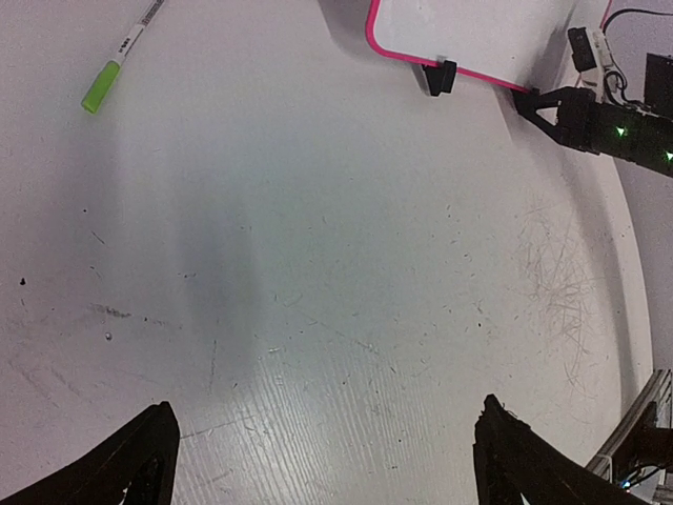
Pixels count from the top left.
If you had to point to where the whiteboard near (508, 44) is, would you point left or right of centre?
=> Right
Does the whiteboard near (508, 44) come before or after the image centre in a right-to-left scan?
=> Before
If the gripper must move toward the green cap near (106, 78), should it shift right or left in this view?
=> Left
